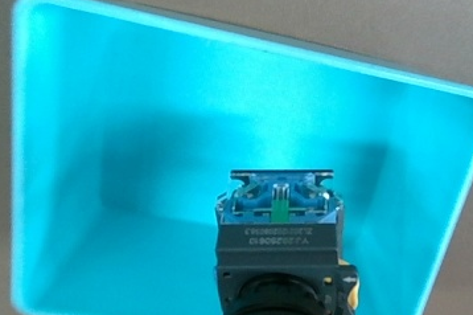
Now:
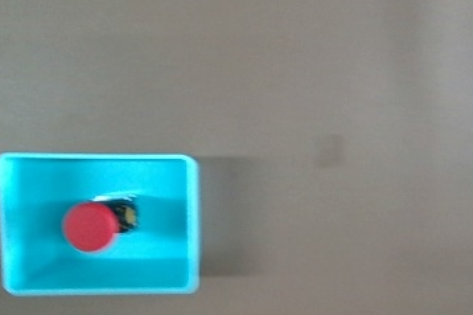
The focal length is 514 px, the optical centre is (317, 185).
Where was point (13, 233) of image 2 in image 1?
[38, 188]
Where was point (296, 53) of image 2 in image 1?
out of view
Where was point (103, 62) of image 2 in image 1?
out of view
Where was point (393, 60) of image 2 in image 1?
out of view
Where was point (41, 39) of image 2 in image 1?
out of view
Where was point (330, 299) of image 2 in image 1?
out of view
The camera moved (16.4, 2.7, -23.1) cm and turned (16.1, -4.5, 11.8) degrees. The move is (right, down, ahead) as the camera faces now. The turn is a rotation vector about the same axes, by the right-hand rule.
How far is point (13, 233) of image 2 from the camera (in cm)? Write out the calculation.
Match in image 1: (38, 188)
Lens distortion: small
Corrected for the turn = (38, 188) rotated by (-16.1, 4.5, -11.8) degrees = (96, 388)
Disparity in y = 388 - 233 = 155 px
Pixels from centre = 388 - 185 = 203 px
Depth = (focal length * move down - pixels from centre * move ahead) / disparity = (514 * 2.7 - 203 * (-23.1)) / 155 = (1387.8 - (-4689.3)) / 155 = 6077.1 / 155 = 39.2 cm
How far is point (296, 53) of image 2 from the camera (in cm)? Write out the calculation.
Match in image 1: out of view, so can't triangulate
Estimated depth: about 45.9 cm
